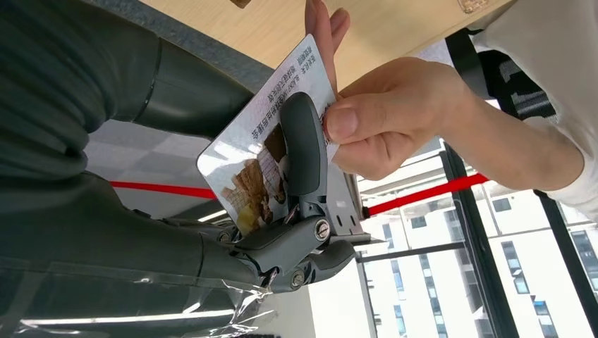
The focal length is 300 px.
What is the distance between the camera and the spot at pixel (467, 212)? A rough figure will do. About 3.2 m.
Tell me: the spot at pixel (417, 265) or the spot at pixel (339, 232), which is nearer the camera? The spot at pixel (339, 232).
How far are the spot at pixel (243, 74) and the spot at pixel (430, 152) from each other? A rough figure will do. About 2.4 m.
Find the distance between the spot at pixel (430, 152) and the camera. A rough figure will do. About 3.4 m.
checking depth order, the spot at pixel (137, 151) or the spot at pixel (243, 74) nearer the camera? The spot at pixel (243, 74).
